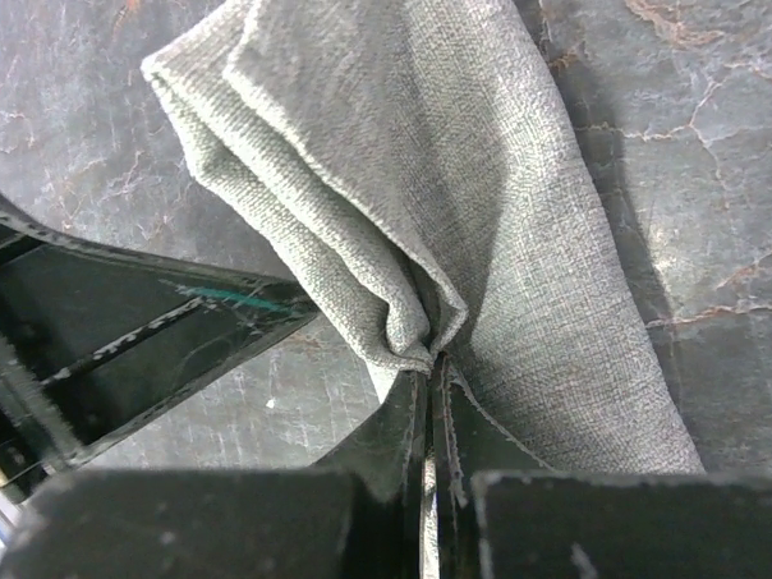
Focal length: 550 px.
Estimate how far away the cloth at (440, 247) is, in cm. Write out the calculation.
Actual size ≈ 7.1 cm
Edges: (320, 305), (589, 176)
Apparent size = sqrt((589 - 320)^2 + (305 - 176)^2) = 298 px
Depth = focal length * actual size / apparent size = 550 * 7.1 / 298 = 13.1 cm
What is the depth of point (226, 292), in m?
0.175
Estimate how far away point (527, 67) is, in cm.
13.0
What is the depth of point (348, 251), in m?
0.128
